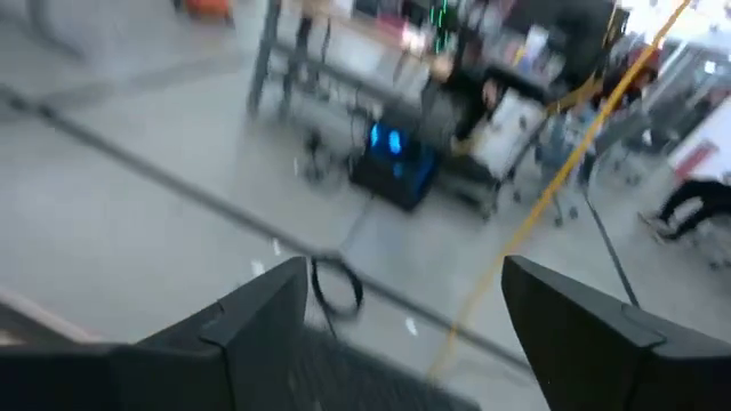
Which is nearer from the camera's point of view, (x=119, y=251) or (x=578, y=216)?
(x=119, y=251)

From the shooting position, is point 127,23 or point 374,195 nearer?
point 374,195

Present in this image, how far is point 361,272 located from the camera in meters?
1.85

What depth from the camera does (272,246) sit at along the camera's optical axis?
5.736ft

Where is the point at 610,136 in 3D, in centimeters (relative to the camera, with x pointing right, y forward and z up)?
(189.3, 283.0, 55.8)

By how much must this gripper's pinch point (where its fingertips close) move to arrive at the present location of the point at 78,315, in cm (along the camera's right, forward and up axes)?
(-94.6, 107.0, -33.0)

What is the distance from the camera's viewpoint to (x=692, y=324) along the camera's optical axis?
2.77m

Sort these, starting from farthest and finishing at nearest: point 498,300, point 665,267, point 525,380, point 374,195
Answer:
point 665,267, point 374,195, point 498,300, point 525,380

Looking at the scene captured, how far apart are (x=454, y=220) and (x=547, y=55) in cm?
117.5

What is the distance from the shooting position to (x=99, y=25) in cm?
282.3

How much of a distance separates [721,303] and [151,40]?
212.91 inches

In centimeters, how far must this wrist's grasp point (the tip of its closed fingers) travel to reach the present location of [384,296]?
172.4

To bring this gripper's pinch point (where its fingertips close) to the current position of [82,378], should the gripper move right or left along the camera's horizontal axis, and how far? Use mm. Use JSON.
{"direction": "left", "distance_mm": 37}

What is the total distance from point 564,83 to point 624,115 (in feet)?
3.33

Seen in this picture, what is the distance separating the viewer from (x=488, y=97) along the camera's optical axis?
2.45 m

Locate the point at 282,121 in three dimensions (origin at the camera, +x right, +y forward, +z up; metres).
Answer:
(-0.627, 2.742, 0.647)

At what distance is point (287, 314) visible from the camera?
0.09m

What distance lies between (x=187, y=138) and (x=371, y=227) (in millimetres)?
1203

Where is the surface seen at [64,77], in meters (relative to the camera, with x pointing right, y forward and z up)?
(-1.796, 2.160, 0.780)

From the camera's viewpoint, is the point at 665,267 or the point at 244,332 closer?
the point at 244,332

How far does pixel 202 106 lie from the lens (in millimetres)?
2502

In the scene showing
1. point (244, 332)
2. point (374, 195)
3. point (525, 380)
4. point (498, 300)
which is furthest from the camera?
point (374, 195)

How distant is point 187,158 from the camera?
2016 millimetres

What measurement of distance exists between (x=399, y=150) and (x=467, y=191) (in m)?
0.80

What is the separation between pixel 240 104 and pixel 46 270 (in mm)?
1766

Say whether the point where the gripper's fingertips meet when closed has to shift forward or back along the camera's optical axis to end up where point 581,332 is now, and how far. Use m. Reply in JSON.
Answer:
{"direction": "back", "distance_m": 0.038}

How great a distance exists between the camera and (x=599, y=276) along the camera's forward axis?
9.184ft
